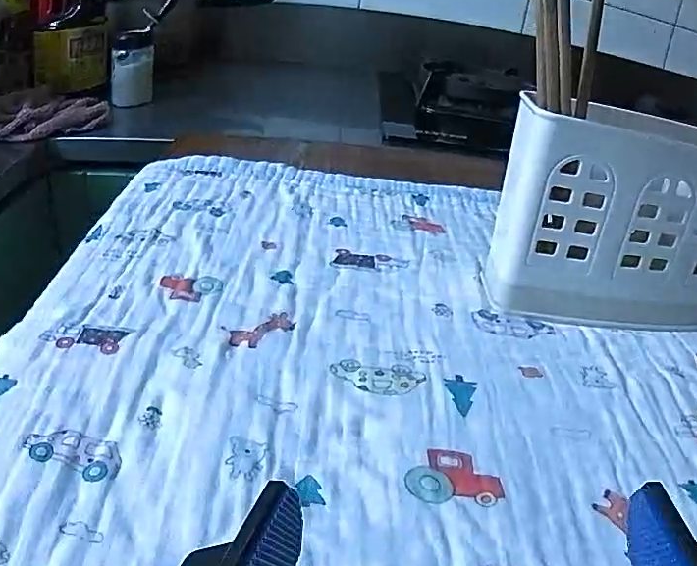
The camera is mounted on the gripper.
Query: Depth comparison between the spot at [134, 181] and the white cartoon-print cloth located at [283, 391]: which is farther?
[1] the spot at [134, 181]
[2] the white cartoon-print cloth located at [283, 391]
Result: [1] the spot at [134, 181]
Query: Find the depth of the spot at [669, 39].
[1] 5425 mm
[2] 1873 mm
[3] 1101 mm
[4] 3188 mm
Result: [3] 1101 mm
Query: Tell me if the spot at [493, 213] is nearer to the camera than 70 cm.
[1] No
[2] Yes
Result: [2] Yes
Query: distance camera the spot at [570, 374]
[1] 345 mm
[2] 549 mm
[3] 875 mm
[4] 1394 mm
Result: [1] 345 mm
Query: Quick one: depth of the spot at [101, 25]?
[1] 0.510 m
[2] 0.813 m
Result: [2] 0.813 m
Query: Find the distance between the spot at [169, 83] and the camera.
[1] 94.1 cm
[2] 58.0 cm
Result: [1] 94.1 cm
